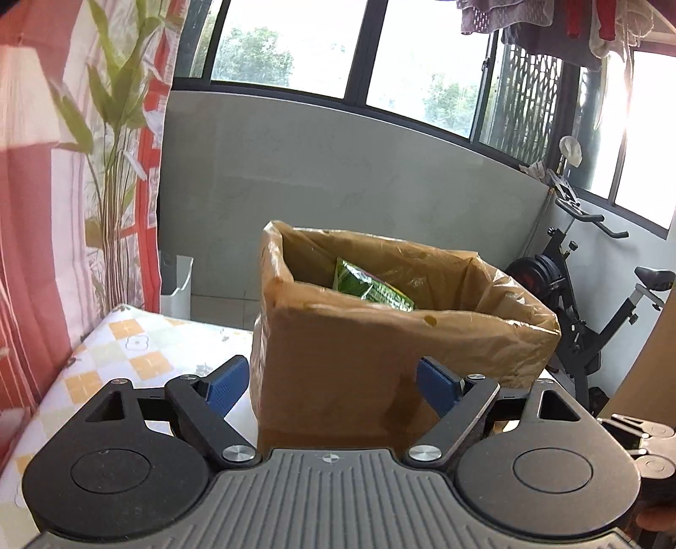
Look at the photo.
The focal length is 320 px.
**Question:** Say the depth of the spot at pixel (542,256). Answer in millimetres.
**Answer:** 1468 mm, roughly.

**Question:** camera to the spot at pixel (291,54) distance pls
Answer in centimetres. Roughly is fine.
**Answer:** Close to 121 cm.

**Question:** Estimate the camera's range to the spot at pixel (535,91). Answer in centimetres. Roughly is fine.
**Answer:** Roughly 151 cm.

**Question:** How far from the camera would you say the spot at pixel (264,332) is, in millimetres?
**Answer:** Looks like 233 mm.

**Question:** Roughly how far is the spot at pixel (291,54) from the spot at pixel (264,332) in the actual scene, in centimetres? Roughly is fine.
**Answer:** Estimated: 152 cm.

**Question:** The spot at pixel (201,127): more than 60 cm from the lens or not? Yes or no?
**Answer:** Yes.

